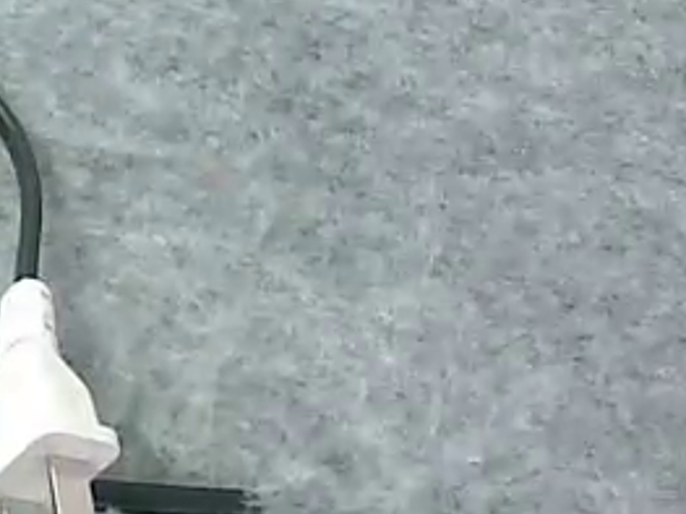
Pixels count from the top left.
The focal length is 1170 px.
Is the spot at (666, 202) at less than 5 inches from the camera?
No
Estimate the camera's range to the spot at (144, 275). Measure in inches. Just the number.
9.3
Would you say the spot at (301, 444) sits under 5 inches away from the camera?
No
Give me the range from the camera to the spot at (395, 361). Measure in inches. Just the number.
9.2
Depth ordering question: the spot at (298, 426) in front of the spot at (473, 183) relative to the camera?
Yes
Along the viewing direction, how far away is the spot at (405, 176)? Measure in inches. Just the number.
10.5
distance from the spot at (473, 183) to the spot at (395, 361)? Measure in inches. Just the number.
2.2
